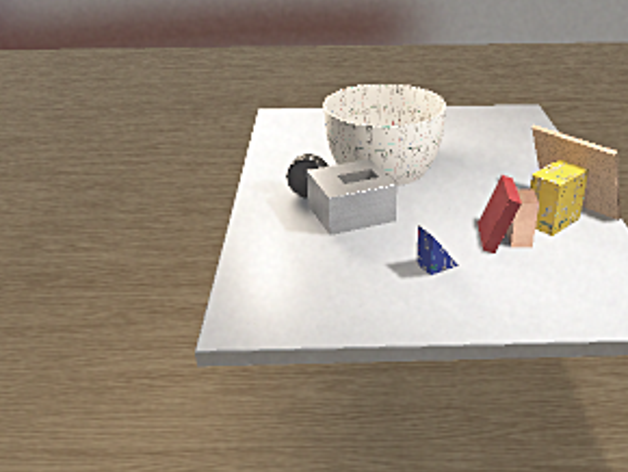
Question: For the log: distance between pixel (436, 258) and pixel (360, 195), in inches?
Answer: 8 in

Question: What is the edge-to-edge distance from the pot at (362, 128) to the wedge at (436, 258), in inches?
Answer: 10 in

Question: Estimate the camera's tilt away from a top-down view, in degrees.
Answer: 59 deg

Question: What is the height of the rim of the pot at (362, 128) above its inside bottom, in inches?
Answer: 6 in

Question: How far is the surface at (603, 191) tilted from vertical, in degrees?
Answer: 25 deg

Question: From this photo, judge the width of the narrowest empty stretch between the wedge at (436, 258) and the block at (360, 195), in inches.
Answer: 5 in

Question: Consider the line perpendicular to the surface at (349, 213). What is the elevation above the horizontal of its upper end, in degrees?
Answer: 0 deg

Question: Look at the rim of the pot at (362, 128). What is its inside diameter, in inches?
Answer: 10 in

